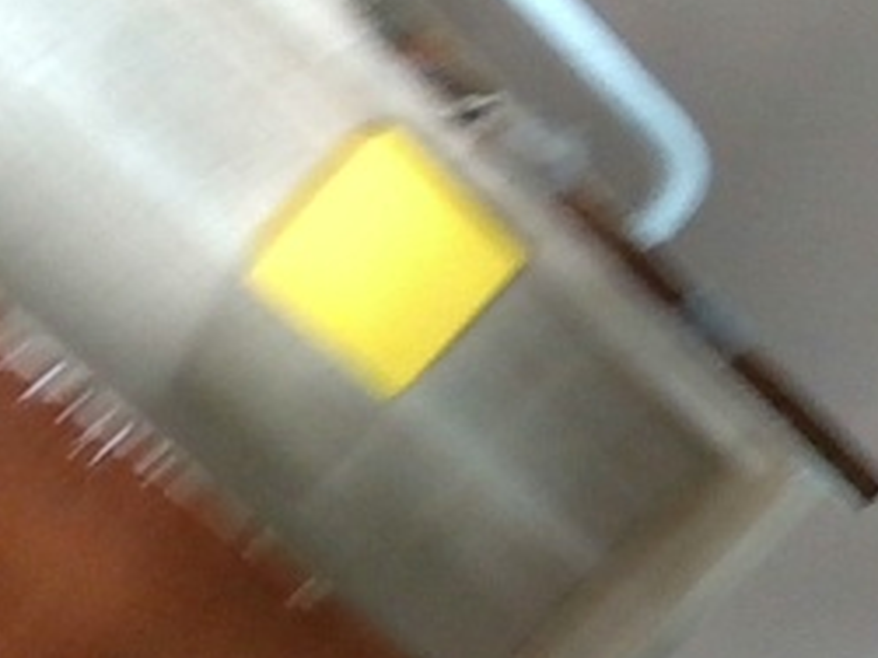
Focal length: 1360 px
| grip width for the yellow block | 52 mm |
